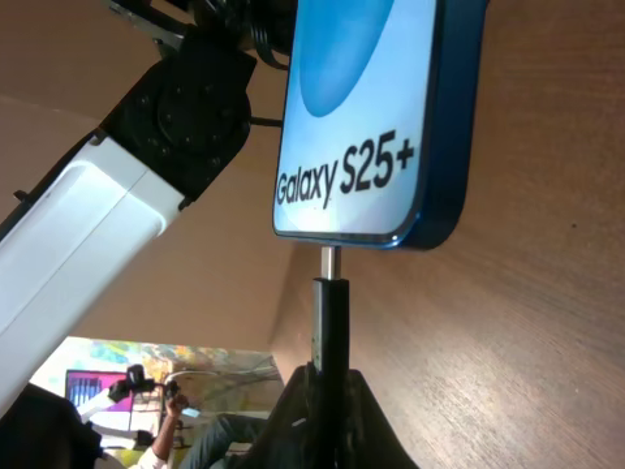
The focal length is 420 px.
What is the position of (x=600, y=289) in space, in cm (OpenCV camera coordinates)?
(19.7, 3.8, 27.7)

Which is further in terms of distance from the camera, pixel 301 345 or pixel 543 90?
pixel 301 345

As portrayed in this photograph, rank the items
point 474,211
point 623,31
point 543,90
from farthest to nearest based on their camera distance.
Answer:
point 474,211
point 543,90
point 623,31

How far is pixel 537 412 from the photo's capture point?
0.307m

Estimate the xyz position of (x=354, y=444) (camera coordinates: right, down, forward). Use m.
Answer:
(0.006, 0.031, 0.061)

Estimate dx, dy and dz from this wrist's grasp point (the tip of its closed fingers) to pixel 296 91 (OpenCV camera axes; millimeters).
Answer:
(-9, -73, 19)

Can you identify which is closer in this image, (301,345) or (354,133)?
(354,133)

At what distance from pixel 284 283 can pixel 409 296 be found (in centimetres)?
45.2

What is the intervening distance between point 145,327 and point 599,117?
81.4 cm

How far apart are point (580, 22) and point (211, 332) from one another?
799 mm

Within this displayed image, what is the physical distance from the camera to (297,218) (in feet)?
0.328

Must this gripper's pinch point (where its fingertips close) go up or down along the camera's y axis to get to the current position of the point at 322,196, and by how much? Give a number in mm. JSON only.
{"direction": "up", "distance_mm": 42}

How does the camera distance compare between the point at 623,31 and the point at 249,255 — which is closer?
the point at 623,31

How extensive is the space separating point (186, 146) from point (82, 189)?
0.057 metres

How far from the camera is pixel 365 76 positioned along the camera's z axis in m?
0.074

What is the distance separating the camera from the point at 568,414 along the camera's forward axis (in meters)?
0.283

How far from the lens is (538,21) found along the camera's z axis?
1.195 feet

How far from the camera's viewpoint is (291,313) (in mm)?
825

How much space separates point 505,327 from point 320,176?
0.317 metres

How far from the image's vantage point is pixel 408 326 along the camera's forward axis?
1.550 ft

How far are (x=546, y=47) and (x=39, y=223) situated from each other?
1.301 feet

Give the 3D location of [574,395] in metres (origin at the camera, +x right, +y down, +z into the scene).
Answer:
(0.182, 0.112, 0.282)

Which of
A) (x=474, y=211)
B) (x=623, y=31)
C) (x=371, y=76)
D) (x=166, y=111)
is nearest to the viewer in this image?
(x=371, y=76)

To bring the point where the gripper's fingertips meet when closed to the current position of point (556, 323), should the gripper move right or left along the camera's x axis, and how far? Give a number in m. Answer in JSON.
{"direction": "right", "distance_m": 0.177}

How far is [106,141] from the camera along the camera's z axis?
0.212m

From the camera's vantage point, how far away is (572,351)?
28.8cm

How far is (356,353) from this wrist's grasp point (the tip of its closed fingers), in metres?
0.494
